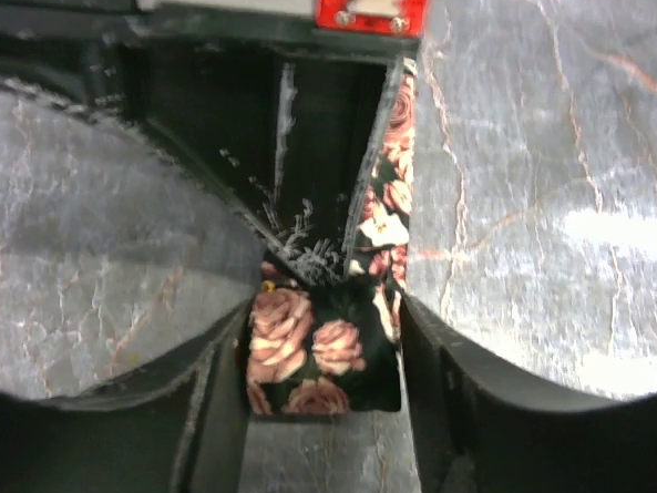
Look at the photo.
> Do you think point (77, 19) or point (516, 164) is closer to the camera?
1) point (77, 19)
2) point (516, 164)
1
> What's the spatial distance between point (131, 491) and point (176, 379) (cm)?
2.2 cm.
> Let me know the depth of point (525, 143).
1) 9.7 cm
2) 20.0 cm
2
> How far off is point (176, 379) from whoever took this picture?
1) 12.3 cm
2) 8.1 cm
2
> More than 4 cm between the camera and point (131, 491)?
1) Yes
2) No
1
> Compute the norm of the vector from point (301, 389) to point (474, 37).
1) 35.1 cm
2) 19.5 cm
2
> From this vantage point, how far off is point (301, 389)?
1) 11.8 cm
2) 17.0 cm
1
